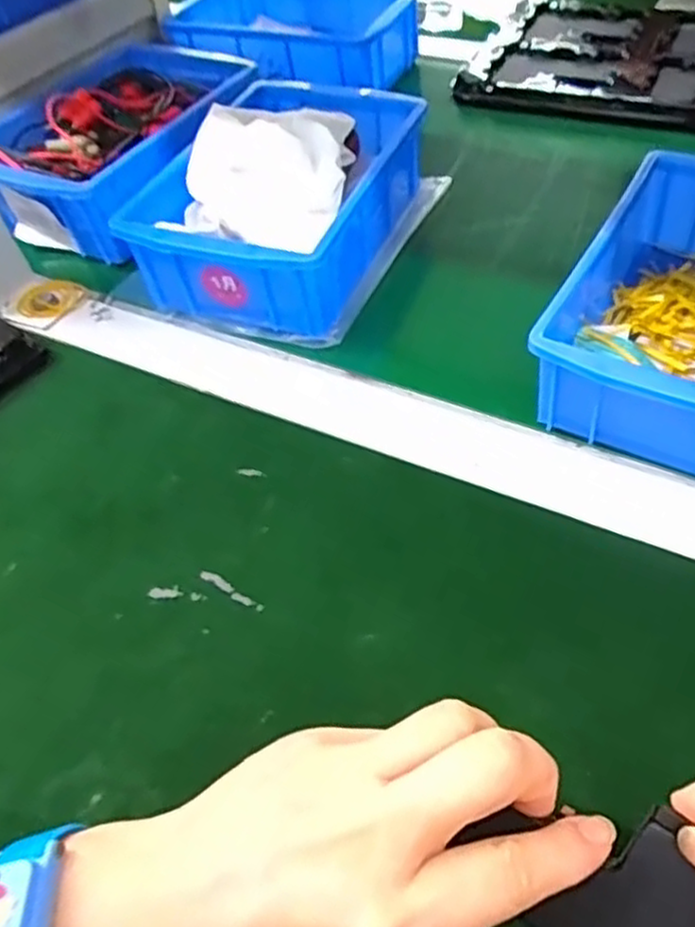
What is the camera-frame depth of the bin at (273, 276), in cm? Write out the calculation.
Opposite edges: (110, 219), (405, 219)
Real size across the view: about 19.4 cm
Apparent size = 405 - 110 = 295 px
Focal length: about 740 px
Depth = focal length * real size / apparent size = 740 * 19.4 / 295 = 48.7 cm
